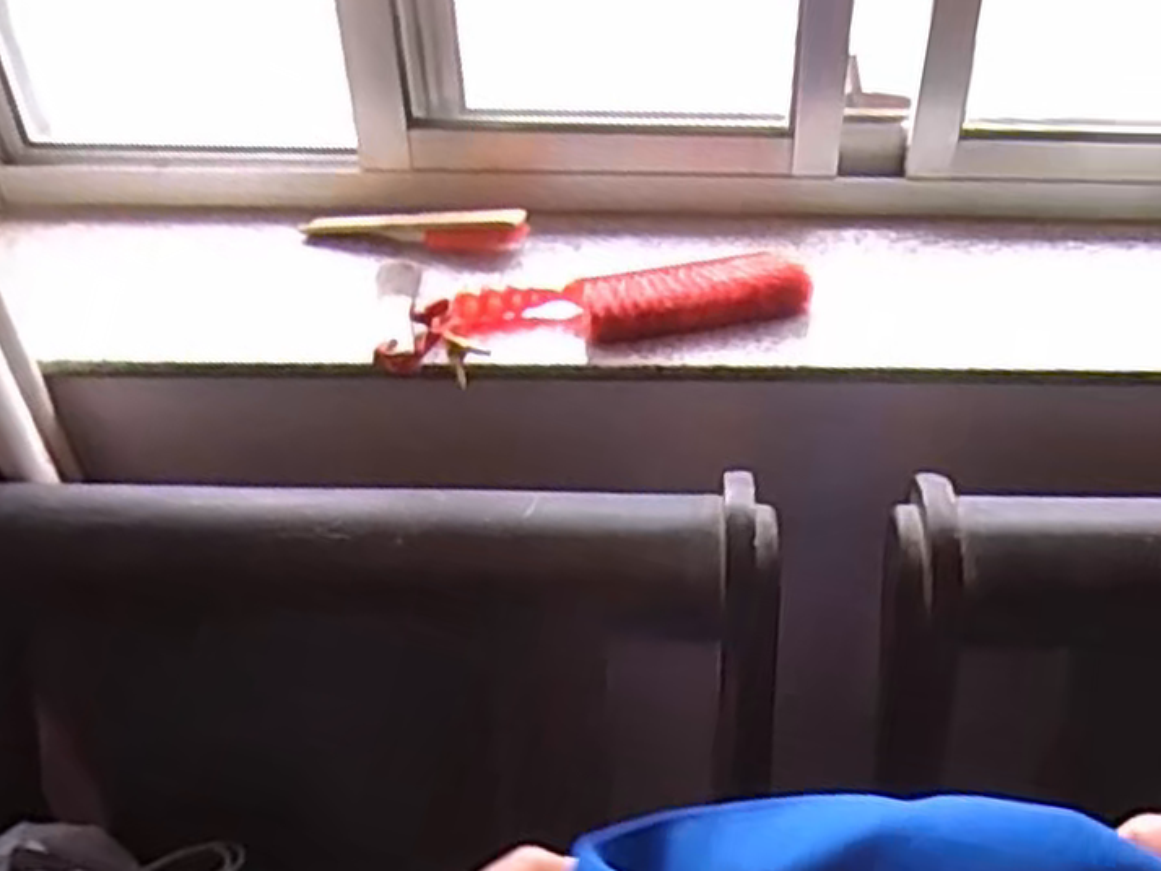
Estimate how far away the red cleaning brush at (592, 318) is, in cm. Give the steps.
Edges: (375, 348), (812, 291)
Physical size across the line of sight ≈ 35.3 cm
Size in pixels = √((812 − 375)² + (348 − 291)²) = 441 px
Focal length ≈ 1170 px
Distance from the camera = focal length × physical size ÷ size in pixels = 1170 × 35.3 ÷ 441 = 93.7 cm
